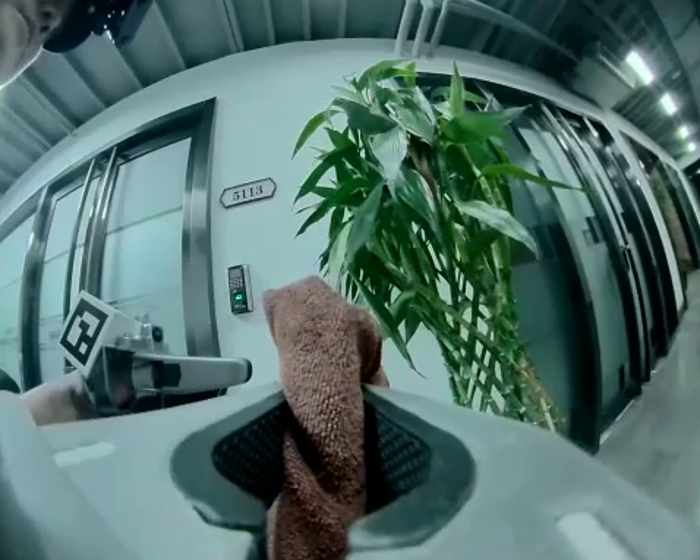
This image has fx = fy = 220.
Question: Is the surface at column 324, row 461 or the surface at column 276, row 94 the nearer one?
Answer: The surface at column 324, row 461.

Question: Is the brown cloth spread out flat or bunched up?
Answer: The brown cloth is bunched up.

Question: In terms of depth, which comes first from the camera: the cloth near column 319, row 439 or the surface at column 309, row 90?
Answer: The cloth near column 319, row 439.

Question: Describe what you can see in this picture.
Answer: A gripper holds a brown cloth in an office corridor, with a tall leafy green plant, a white wall with a sign, and dark-framed glass doors behind it.

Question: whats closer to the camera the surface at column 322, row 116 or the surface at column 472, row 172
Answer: The surface at column 472, row 172.

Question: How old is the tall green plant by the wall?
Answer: I can't tell the plant's age from a photo.

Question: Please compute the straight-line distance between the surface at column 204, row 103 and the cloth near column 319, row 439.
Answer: Approximately 172.0cm.

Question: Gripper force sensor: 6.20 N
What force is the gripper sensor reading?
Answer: 6.20 N

